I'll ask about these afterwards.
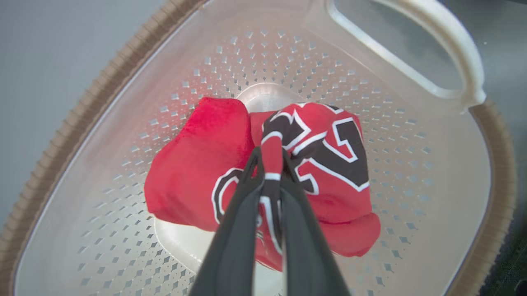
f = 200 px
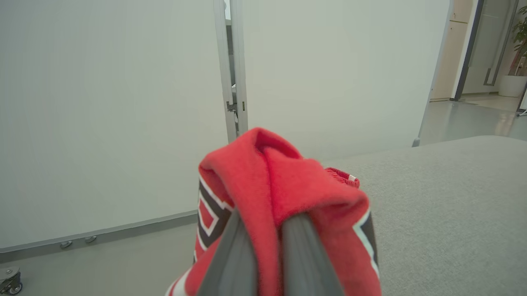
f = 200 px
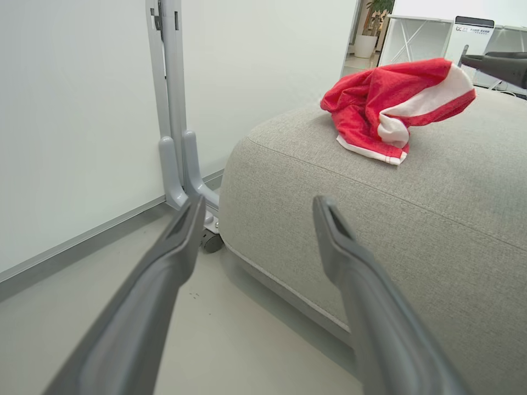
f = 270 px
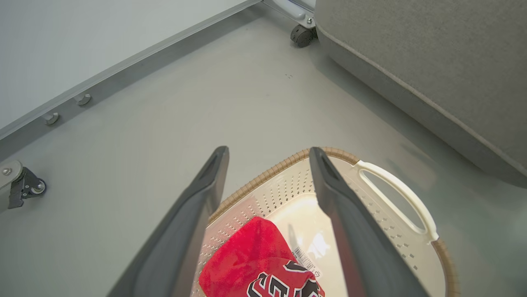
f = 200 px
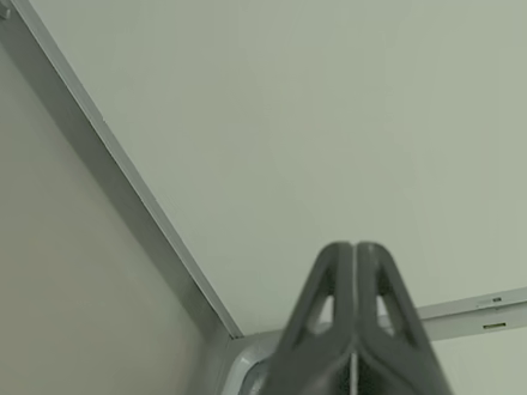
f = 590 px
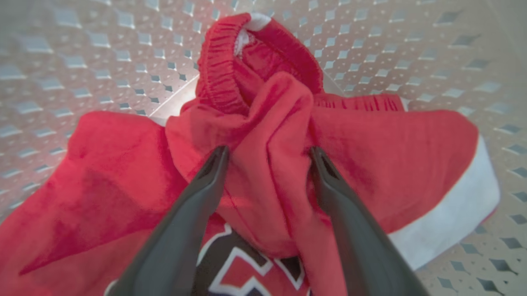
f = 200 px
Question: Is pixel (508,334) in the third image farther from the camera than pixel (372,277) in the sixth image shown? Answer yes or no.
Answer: yes

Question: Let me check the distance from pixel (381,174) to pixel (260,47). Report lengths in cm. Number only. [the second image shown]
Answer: 51.5

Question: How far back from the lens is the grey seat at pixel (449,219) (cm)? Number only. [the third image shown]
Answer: 29.0

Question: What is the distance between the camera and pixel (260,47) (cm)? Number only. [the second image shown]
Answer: 65.1

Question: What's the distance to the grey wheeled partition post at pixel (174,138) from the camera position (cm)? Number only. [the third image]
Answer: 63.6

